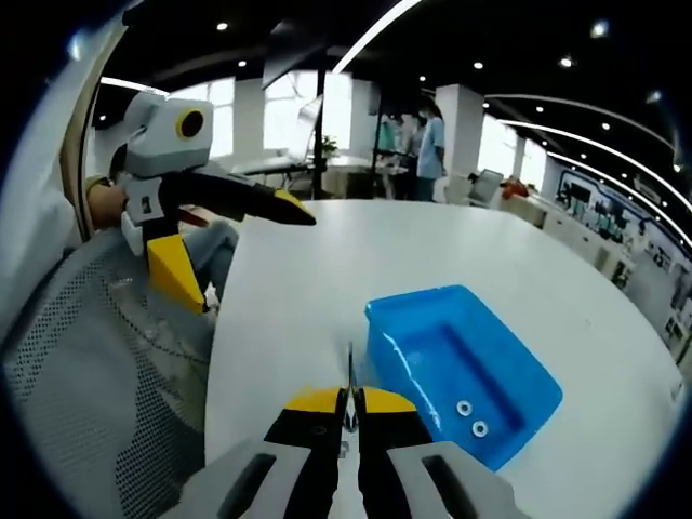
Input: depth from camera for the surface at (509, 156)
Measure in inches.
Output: approximately 152.9 in
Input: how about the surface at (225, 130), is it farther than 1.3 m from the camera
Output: yes
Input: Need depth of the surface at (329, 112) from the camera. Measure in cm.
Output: approximately 335.9 cm
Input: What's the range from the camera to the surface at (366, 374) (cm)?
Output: approximately 19.7 cm
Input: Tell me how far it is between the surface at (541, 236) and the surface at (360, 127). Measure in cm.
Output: approximately 395.7 cm
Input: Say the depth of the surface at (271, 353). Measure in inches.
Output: approximately 8.2 in
